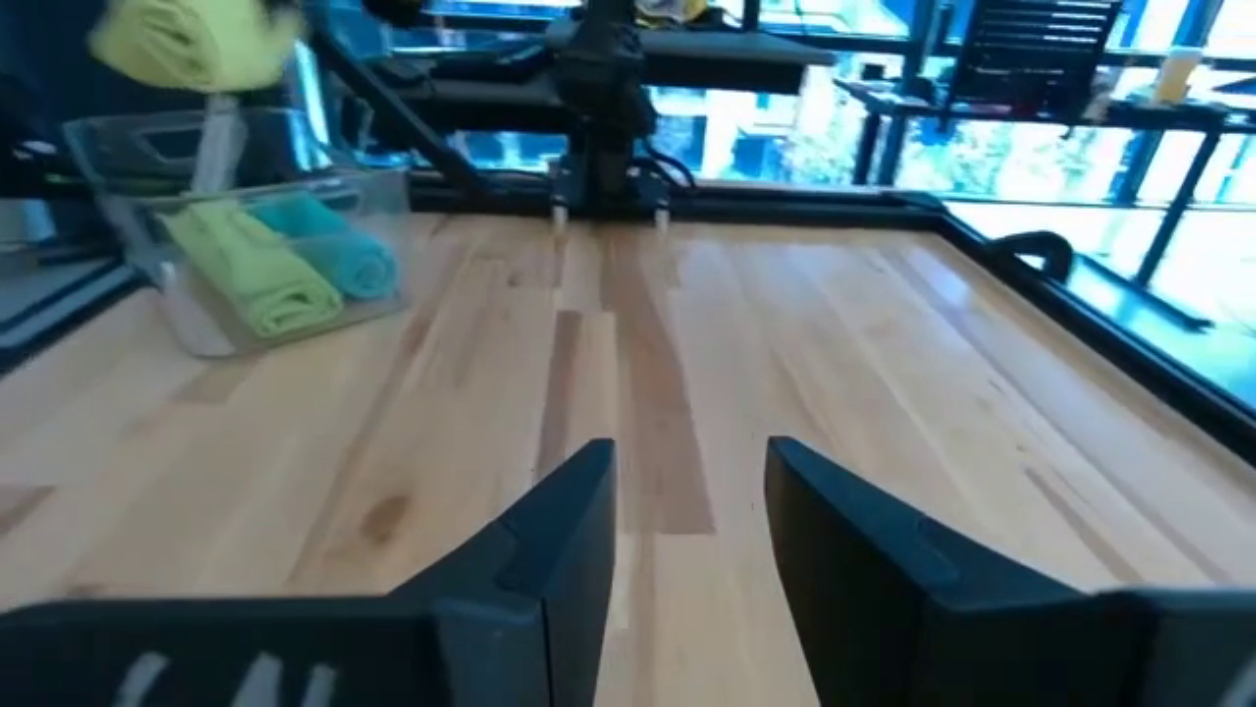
Prompt: Let me know the length of the lime green towel at column 277, row 291.
Response: approx. 10.9 cm

Prompt: Would the teal blue towel at column 346, row 254 make it through a 2 cm-wide passage?
Response: no

Prompt: How far from the camera would you say the lime green towel at column 277, row 291 is?
Response: approx. 41.4 cm

